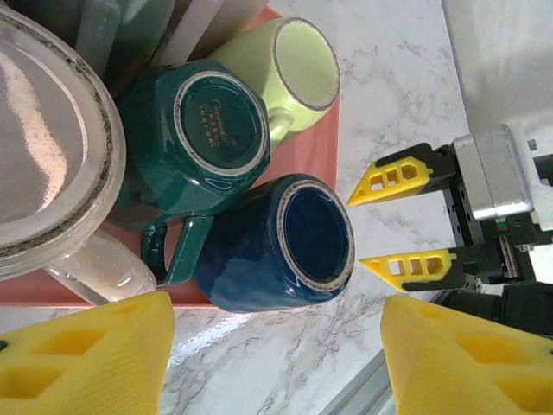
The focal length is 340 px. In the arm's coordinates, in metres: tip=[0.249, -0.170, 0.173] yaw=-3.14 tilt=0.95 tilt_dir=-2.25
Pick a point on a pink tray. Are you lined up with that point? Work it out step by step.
Pink tray: at (309, 153)
Where the gripper would land if lowered vertically: (115, 282)
Offset right in the image ≈ 0.173 m
Offset up in the image ≈ 0.123 m
Image right, in the arm's axes = (cos(yaw), sin(yaw)) = (cos(-3.14), sin(-3.14)) = (-1.000, -0.002)
Image up, in the arm's axes = (-sin(yaw), cos(yaw)) = (0.002, -1.000)
Move = offset right * image right + offset up * image up = 0.173 * (-1.000, -0.002) + 0.123 * (0.002, -1.000) = (-0.173, -0.123) m
Goal = tip + move = (0.249, -0.170) + (-0.173, -0.123) = (0.076, -0.293) m
Length of the move = sqrt((-0.173)^2 + (-0.123)^2) = 0.212 m
Lined up (within 0.02 m)? 0.212 >= 0.02, so no
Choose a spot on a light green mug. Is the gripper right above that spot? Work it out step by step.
Light green mug: at (285, 60)
Where the gripper would land if lowered vertically: (115, 282)
Offset right in the image ≈ 0.051 m
Offset up in the image ≈ 0.126 m
Image right, in the arm's axes = (cos(yaw), sin(yaw)) = (cos(-3.14), sin(-3.14)) = (-1.000, -0.002)
Image up, in the arm's axes = (-sin(yaw), cos(yaw)) = (0.002, -1.000)
Move = offset right * image right + offset up * image up = 0.051 * (-1.000, -0.002) + 0.126 * (0.002, -1.000) = (-0.051, -0.126) m
Goal = tip + move = (0.249, -0.170) + (-0.051, -0.126) = (0.198, -0.296) m
Length of the move = sqrt((-0.051)^2 + (-0.126)^2) = 0.136 m
Lined up (within 0.02 m)? 0.136 >= 0.02, so no
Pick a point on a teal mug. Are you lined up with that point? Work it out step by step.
Teal mug: at (194, 123)
Where the gripper would land if lowered vertically: (115, 282)
Offset right in the image ≈ -0.005 m (measured in the arm's xy plane; from this camera angle, the point appears right of the landing spot)
Offset up in the image ≈ 0.070 m
Image right, in the arm's axes = (cos(yaw), sin(yaw)) = (cos(-3.14), sin(-3.14)) = (-1.000, -0.002)
Image up, in the arm's axes = (-sin(yaw), cos(yaw)) = (0.002, -1.000)
Move = offset right * image right + offset up * image up = -0.005 * (-1.000, -0.002) + 0.070 * (0.002, -1.000) = (0.005, -0.070) m
Goal = tip + move = (0.249, -0.170) + (0.005, -0.070) = (0.254, -0.240) m
Length of the move = sqrt(0.005^2 + (-0.070)^2) = 0.070 m
Lined up (within 0.02 m)? 0.070 >= 0.02, so no
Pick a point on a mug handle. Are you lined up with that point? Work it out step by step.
Mug handle: at (100, 15)
Where the gripper would land if lowered vertically: (115, 282)
Offset right in the image ≈ -0.040 m
Offset up in the image ≈ 0.118 m
Image right, in the arm's axes = (cos(yaw), sin(yaw)) = (cos(-3.14), sin(-3.14)) = (-1.000, -0.002)
Image up, in the arm's axes = (-sin(yaw), cos(yaw)) = (0.002, -1.000)
Move = offset right * image right + offset up * image up = -0.040 * (-1.000, -0.002) + 0.118 * (0.002, -1.000) = (0.040, -0.118) m
Goal = tip + move = (0.249, -0.170) + (0.040, -0.118) = (0.289, -0.288) m
Length of the move = sqrt(0.040^2 + (-0.118)^2) = 0.125 m
Lined up (within 0.02 m)? 0.125 >= 0.02, so no
